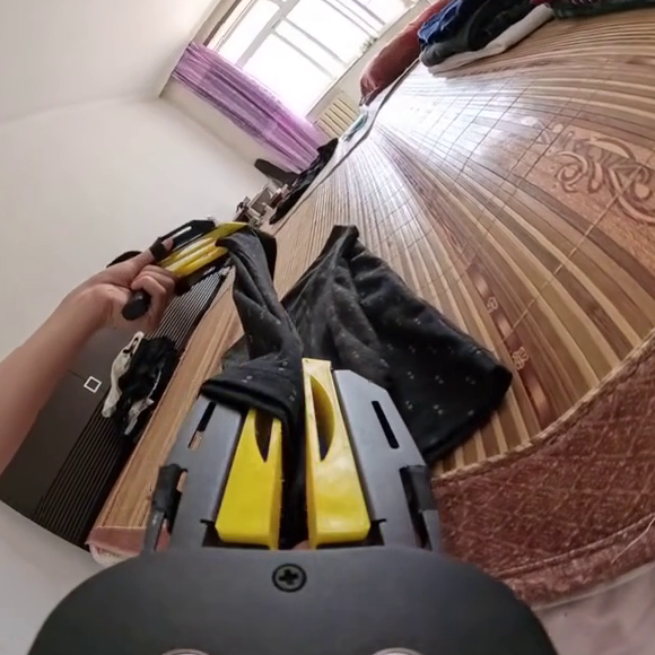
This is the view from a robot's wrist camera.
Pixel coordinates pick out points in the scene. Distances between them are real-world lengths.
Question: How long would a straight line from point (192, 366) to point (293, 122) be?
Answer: 388 cm

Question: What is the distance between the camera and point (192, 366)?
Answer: 103 cm

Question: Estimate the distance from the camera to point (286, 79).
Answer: 352 cm

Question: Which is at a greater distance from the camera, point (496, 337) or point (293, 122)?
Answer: point (293, 122)

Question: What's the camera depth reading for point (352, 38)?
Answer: 315 cm

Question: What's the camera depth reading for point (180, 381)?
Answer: 107 cm

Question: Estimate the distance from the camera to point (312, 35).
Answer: 314 cm

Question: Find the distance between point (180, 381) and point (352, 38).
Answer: 455 cm

